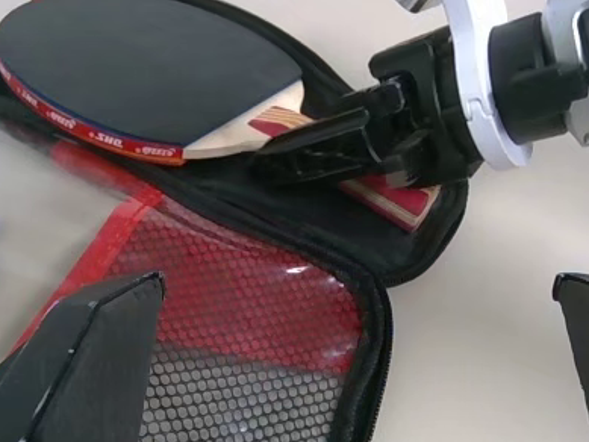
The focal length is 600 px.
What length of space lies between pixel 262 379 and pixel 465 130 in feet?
0.398

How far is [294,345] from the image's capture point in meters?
0.223

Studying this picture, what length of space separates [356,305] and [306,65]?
0.567ft

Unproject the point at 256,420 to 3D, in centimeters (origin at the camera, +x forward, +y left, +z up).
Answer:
(20.2, 1.3, -6.8)

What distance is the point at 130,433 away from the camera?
0.086 m

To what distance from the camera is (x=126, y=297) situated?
0.087 meters

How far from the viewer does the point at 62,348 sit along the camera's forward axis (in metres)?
0.070

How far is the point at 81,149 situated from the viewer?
0.286 metres

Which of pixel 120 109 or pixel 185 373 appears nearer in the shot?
pixel 185 373

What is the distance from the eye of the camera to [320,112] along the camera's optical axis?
0.328 m

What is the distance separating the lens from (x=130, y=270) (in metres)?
0.226

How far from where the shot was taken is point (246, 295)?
0.760ft

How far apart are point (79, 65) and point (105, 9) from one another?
0.214ft

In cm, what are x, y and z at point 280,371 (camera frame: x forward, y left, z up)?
(21.5, 0.5, -5.5)

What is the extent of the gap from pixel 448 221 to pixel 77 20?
232mm

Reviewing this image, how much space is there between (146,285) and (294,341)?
134 mm

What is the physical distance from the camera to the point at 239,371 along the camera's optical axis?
0.213 metres

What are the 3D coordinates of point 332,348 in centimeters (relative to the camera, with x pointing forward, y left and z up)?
(22.4, -1.4, -4.9)

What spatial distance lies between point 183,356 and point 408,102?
0.129 meters
